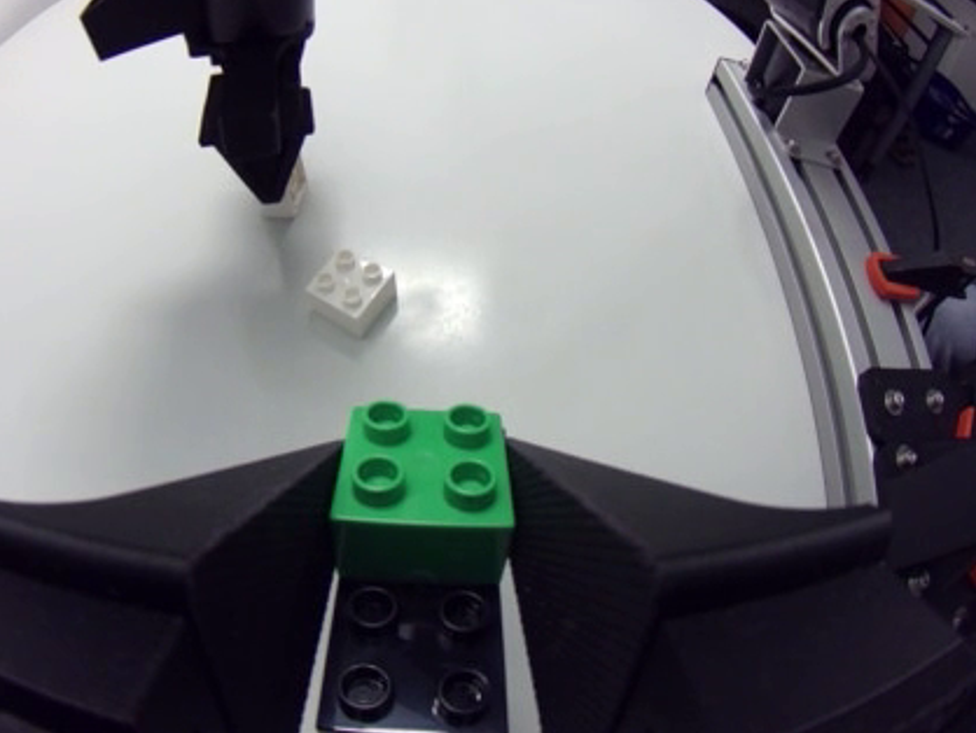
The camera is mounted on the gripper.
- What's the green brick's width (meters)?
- 0.029 m
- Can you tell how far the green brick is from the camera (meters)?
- 0.082 m
